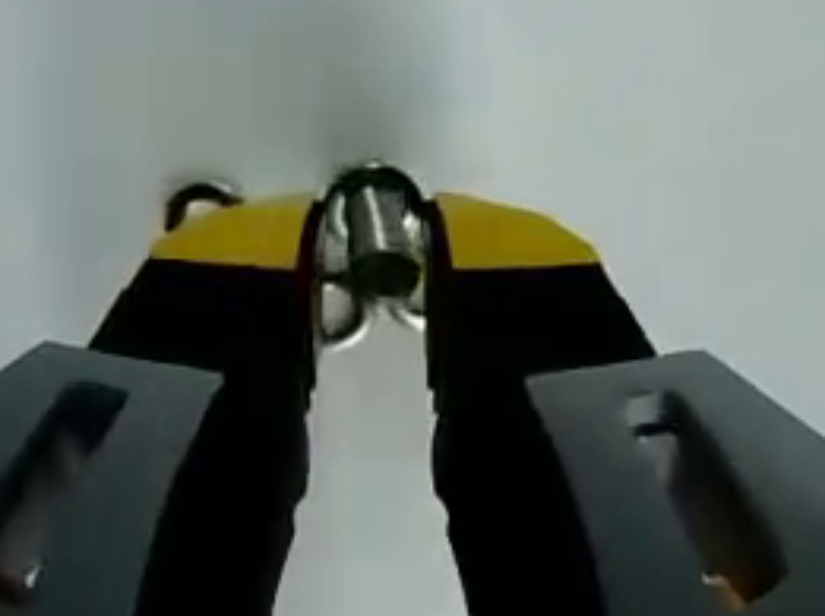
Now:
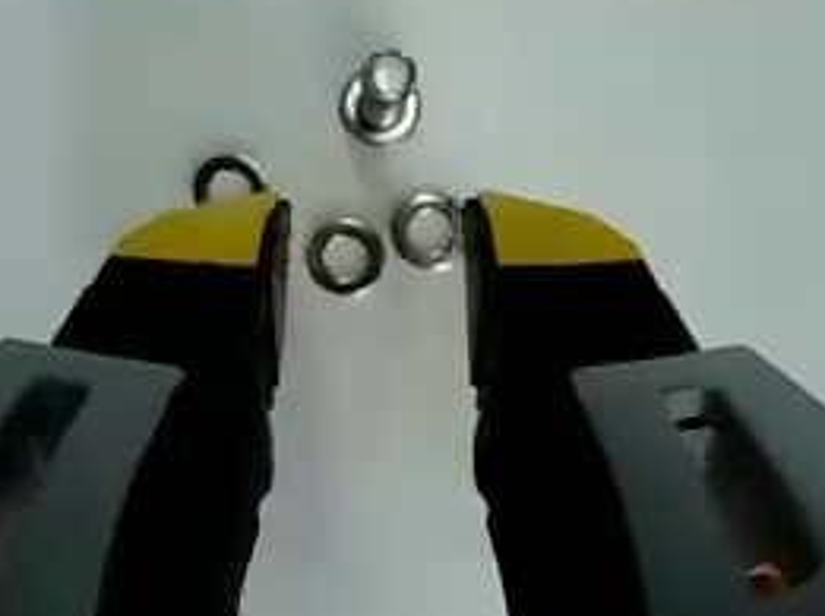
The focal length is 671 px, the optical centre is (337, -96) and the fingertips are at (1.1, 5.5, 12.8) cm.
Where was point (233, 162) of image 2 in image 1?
[207, 188]
